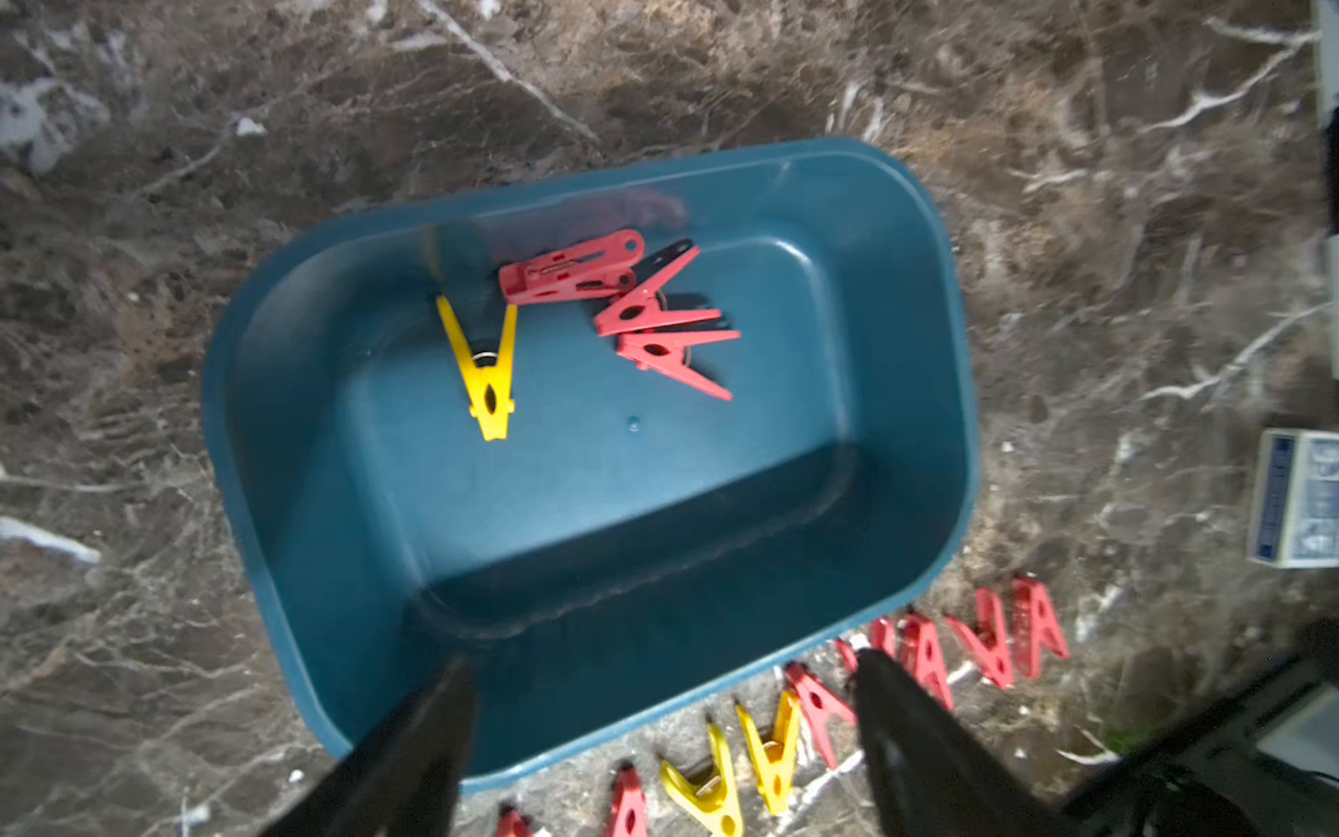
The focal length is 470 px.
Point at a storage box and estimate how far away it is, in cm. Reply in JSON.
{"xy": [897, 404], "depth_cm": 21.2}
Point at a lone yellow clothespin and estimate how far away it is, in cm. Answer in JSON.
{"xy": [485, 377], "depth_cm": 18.6}
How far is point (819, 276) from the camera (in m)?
0.231
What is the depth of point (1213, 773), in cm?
30.9
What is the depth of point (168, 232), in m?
0.169
